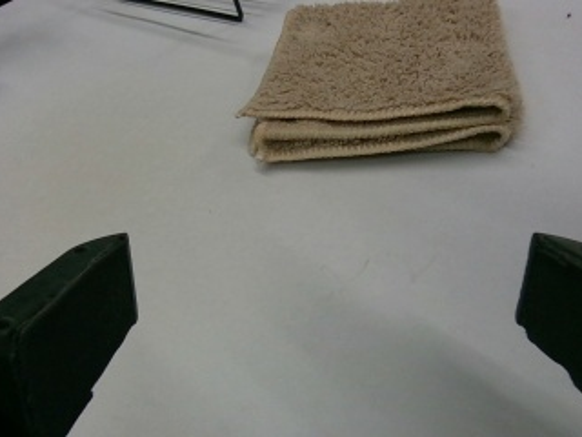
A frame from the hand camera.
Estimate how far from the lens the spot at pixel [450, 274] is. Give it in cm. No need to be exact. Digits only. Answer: 15
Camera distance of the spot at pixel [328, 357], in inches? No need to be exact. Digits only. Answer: 5
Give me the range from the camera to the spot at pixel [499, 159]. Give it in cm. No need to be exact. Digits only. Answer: 17
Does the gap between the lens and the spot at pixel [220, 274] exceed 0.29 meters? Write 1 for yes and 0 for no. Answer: 0
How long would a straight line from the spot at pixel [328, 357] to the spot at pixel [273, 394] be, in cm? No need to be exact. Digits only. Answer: 2
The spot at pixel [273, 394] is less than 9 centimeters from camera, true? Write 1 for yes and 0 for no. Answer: 0
